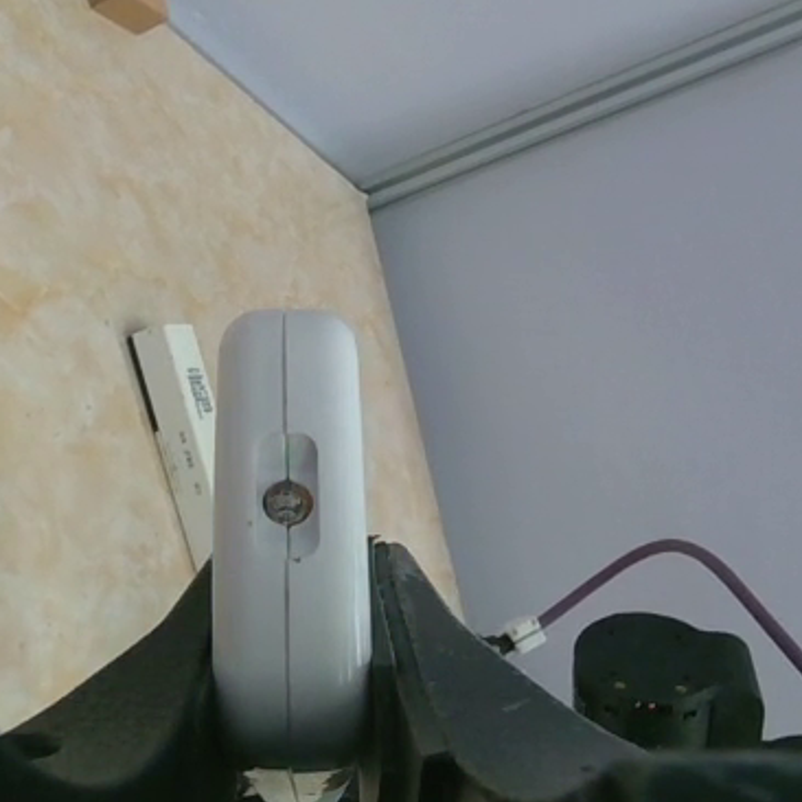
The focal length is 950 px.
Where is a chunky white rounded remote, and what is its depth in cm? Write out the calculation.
Position in the image: (288, 419)
Edge pixels: (213, 562), (367, 562)
Span in pixels = 367 - 213 = 154 px
Real span ~ 1.7 cm
Depth = focal length * real span / span in pixels = 950 * 1.7 / 154 = 10.5 cm
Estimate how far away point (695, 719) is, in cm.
35.1
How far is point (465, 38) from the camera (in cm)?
77.8
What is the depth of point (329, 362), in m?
0.108
